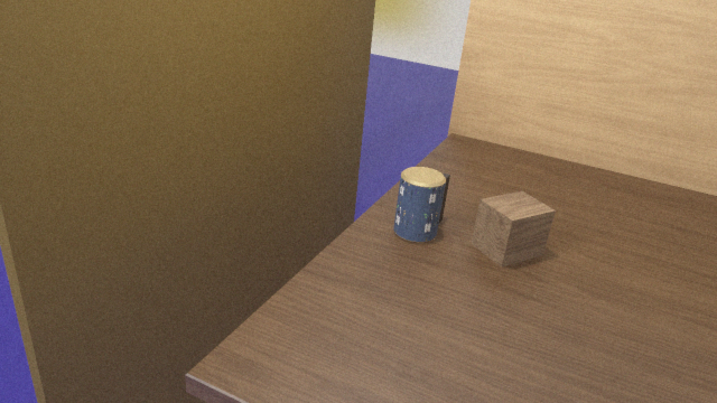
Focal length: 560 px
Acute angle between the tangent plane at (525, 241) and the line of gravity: 0 deg
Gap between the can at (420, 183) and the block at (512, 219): 59mm
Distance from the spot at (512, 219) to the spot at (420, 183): 151mm
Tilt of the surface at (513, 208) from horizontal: 0 deg
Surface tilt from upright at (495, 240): 0 deg
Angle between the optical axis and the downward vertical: 63 deg
